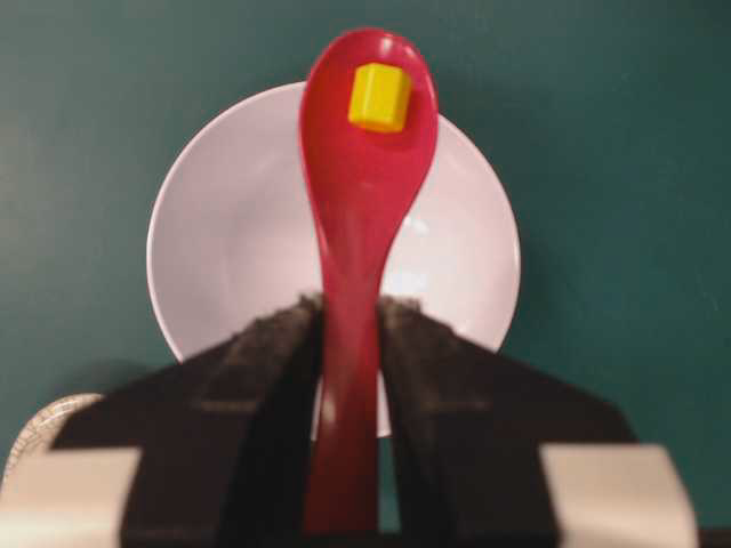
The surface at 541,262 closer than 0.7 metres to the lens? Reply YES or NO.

YES.

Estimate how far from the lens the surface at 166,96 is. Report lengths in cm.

38.6 centimetres.

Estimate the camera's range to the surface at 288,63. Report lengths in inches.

15.7 inches.

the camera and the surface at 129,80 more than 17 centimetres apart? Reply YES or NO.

YES.

